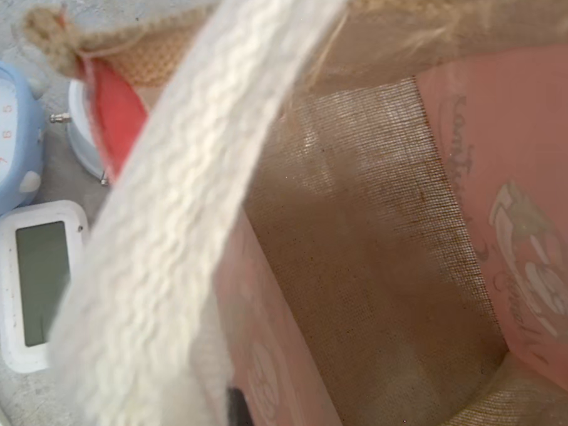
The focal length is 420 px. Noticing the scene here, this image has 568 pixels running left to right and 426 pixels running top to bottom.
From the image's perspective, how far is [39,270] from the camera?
0.24 m

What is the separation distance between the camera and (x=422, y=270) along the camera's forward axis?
32.0cm

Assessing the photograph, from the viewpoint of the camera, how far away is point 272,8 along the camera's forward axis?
2.11 inches

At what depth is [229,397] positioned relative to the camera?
0.302 ft

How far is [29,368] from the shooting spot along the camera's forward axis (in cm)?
23.0

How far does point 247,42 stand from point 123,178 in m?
0.02

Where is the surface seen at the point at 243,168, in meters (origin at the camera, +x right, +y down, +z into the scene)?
(-0.006, -0.006, 0.058)

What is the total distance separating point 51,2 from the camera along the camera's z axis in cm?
29.4

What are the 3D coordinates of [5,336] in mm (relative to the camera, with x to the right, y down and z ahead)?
(-157, 65, 225)

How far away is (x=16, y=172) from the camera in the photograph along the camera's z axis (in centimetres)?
22.4

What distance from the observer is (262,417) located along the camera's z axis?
15.1 cm

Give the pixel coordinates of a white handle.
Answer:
[187,173]
